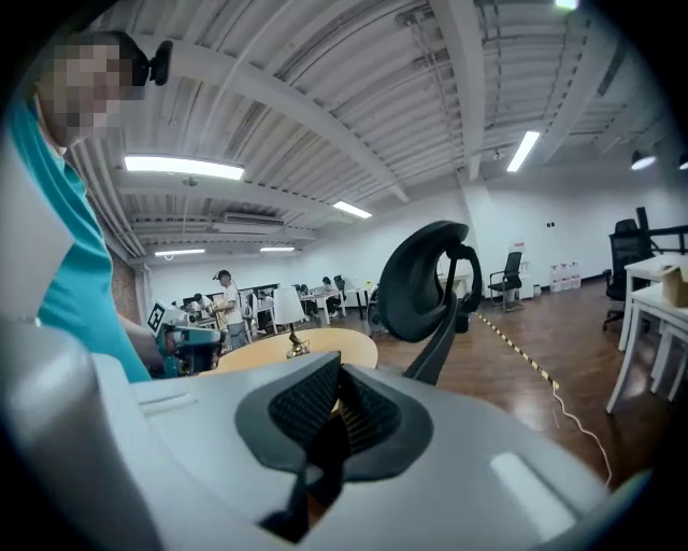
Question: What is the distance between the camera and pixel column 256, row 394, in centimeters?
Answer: 5.2 centimeters

